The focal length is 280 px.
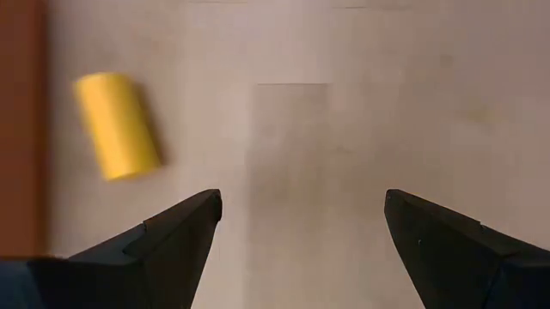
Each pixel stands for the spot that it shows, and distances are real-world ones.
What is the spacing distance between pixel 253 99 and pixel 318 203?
0.076m

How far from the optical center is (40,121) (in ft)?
0.609

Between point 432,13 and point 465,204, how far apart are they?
11.4 cm

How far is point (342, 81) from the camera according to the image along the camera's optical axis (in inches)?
6.61

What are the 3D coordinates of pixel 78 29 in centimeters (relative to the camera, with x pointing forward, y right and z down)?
(18.4, -13.3, -8.5)

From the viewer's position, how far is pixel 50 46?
186mm

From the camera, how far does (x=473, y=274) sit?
0.066 meters

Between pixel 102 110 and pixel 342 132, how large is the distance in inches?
5.50

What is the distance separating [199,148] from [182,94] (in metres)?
0.036

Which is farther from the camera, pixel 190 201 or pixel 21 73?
pixel 21 73

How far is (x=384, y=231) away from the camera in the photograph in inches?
6.59

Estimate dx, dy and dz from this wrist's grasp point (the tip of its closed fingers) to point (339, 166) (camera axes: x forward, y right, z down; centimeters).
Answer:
(6.0, 2.7, -1.4)

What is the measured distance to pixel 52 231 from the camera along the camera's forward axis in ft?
0.619

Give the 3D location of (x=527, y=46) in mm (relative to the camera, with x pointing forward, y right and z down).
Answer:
(157, 143, -63)

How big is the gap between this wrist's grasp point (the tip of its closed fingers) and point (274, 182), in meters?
0.065

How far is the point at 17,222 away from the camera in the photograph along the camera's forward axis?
0.561 feet

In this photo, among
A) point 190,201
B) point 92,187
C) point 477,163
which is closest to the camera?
point 190,201

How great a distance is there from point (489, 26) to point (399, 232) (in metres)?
0.144

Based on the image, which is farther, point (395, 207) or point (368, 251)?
point (368, 251)

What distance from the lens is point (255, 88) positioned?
0.568 feet

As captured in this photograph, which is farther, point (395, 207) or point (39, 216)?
point (39, 216)

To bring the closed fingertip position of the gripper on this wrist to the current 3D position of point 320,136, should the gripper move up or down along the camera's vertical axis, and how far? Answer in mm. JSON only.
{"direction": "up", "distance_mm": 32}

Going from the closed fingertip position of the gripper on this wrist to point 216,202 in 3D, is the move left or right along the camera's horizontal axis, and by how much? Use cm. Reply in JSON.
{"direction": "left", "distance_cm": 3.3}

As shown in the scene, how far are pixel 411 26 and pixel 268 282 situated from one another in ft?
0.586

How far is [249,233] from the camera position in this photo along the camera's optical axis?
0.575 ft

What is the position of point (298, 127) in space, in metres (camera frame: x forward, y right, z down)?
(0.171, 0.013, -0.018)

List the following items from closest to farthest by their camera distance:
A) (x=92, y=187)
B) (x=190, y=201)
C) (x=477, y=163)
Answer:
(x=190, y=201) < (x=477, y=163) < (x=92, y=187)
